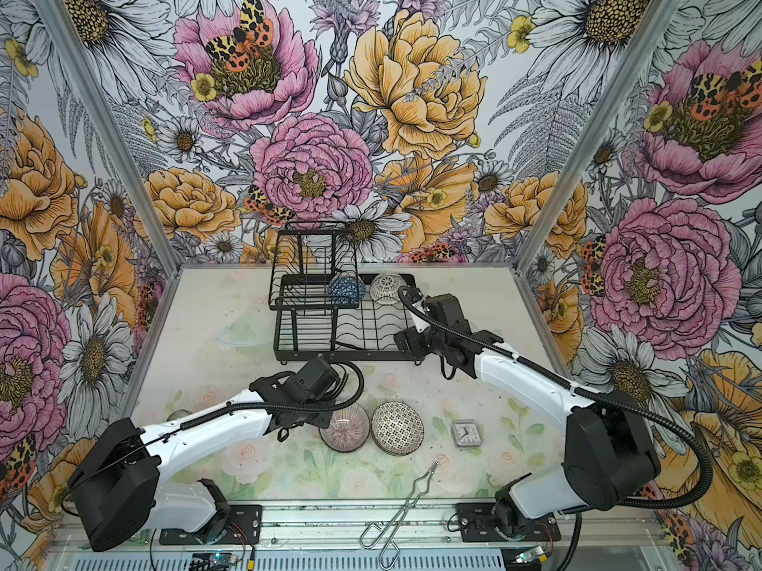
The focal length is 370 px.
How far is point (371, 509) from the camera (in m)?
0.788
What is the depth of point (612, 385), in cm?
88.5
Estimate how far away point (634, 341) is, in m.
0.818
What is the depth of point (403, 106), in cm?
89.2
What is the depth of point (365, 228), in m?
1.168
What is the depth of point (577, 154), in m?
0.957
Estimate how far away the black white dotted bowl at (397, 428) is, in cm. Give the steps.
Edge pixels: (397, 400), (397, 455)
Physical span ≈ 12.0 cm
Span in the image = 455 − 400 = 55 px
Depth = focal length × physical span / span in the image = 370 × 12.0 / 55 = 80.7 cm
